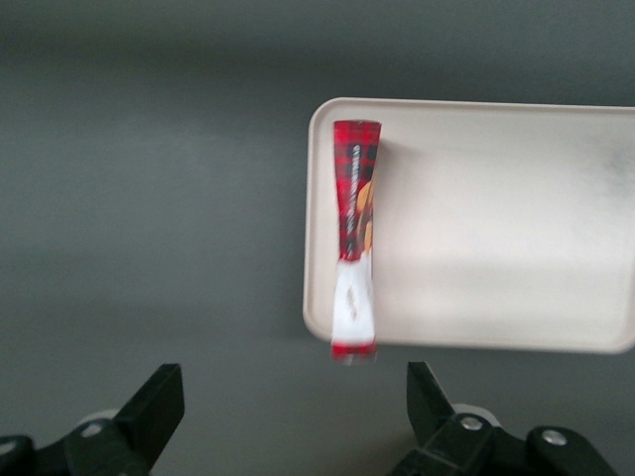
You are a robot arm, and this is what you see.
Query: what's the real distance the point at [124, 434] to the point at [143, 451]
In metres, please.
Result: Somewhere around 0.011 m.
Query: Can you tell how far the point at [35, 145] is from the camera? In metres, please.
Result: It's 0.433 m away.
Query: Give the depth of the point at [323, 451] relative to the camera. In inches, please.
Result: I'd say 18.2 in.
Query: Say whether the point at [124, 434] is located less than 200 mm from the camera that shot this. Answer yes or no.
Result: yes
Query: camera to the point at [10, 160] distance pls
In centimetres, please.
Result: 43.6 cm.
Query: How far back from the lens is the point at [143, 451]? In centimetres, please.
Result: 11.5 cm, roughly.
